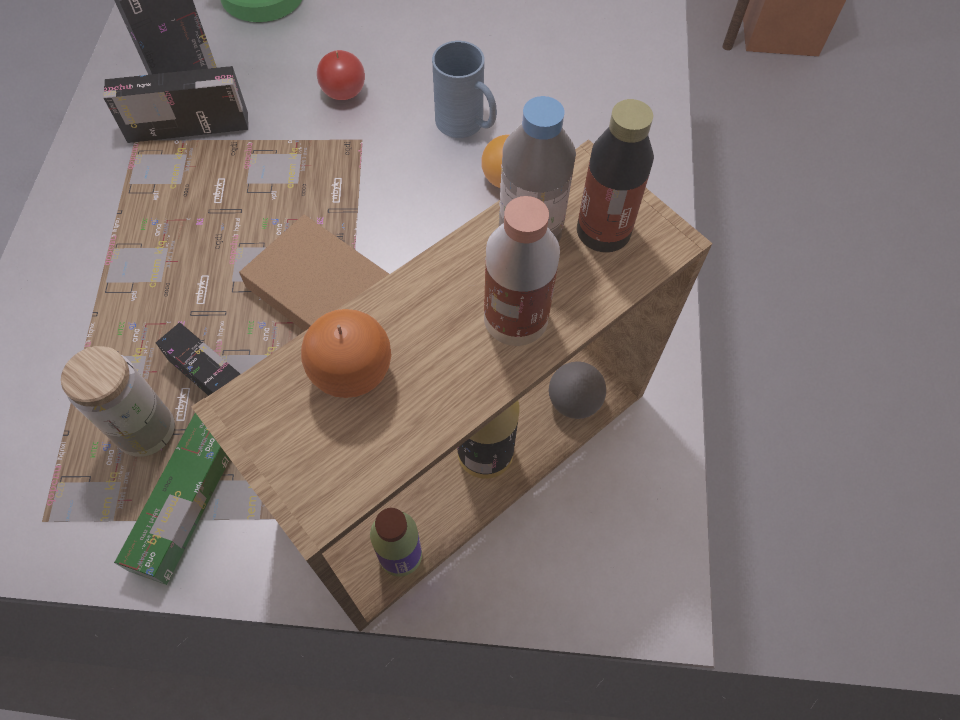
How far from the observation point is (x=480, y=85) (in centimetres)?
107.7

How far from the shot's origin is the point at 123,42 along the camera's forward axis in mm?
1245

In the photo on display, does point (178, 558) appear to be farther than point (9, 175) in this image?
No

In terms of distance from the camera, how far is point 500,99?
119.9 cm

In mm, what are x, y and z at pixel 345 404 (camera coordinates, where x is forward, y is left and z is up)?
(619, 105, -35)

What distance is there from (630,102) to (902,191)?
164.5 centimetres

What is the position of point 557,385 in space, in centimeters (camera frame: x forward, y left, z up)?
(90.5, -8.8, -2.9)

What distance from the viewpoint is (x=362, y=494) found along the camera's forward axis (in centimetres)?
58.6

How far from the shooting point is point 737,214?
1894 millimetres

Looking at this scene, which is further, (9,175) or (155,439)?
(9,175)

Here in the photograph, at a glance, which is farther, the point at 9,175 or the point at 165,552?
the point at 9,175

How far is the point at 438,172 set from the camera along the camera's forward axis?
44.55 inches

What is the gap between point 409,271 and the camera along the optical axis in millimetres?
677

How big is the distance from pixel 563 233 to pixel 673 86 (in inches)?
25.25

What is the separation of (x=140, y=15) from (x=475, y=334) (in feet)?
2.490

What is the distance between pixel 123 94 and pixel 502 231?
0.769 m

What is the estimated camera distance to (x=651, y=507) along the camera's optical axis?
35.75 inches
